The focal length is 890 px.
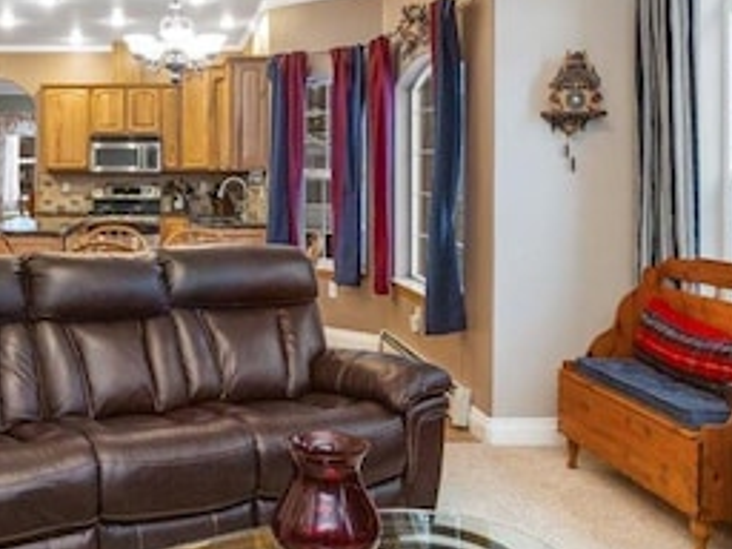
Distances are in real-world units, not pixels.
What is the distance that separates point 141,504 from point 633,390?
6.81ft

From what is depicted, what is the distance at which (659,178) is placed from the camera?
445 centimetres

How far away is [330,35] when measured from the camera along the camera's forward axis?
22.8 feet

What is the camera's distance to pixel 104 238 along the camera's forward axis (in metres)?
5.94

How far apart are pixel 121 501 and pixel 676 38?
3.12 metres

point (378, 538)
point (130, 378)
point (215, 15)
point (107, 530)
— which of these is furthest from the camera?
point (215, 15)

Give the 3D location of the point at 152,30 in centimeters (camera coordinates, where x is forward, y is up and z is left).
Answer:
(851, 245, 212)

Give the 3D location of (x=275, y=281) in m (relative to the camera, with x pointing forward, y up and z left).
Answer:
(3.83, -0.03, 0.40)

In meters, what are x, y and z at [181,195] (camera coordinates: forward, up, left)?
(9.21, 0.82, 1.95)

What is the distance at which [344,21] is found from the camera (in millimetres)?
6881

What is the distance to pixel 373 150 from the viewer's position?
20.9 ft

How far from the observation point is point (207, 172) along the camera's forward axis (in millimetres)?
9115

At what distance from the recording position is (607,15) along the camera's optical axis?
4.69 metres

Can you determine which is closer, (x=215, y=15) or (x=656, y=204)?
(x=656, y=204)

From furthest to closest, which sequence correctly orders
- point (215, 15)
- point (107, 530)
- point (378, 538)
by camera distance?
1. point (215, 15)
2. point (107, 530)
3. point (378, 538)

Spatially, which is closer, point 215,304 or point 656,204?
point 215,304

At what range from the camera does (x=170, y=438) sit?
293 cm

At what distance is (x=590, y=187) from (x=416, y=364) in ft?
5.60

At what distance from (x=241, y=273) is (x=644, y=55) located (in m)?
2.21

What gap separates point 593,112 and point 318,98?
2.99m

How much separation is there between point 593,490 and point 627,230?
130cm

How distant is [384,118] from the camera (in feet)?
20.5

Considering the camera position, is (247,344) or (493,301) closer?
(247,344)
